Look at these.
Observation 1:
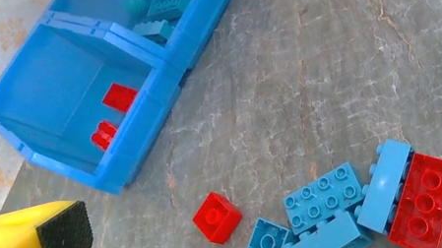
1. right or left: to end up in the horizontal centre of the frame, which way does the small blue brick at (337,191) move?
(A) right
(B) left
B
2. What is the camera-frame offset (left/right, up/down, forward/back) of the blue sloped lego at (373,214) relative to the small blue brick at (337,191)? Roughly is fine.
right 19 millimeters, then down 5 millimeters, then back 35 millimeters
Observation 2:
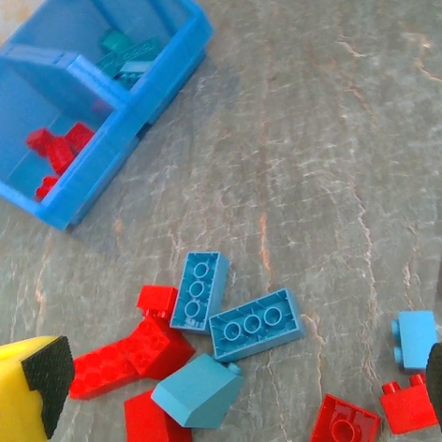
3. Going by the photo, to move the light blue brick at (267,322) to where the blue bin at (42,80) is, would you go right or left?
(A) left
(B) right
A
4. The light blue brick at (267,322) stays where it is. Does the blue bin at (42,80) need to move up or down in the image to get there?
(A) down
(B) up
A
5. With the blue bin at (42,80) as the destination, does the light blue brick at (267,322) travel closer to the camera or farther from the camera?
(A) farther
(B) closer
A
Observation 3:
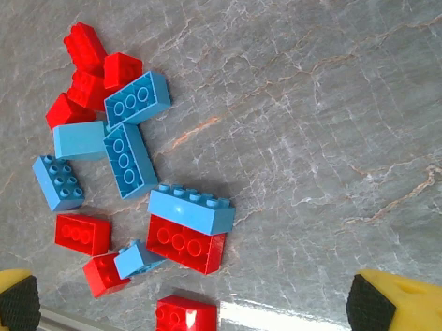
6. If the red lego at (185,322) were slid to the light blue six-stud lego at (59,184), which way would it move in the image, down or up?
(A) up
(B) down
A
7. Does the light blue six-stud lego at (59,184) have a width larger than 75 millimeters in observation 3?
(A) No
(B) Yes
A
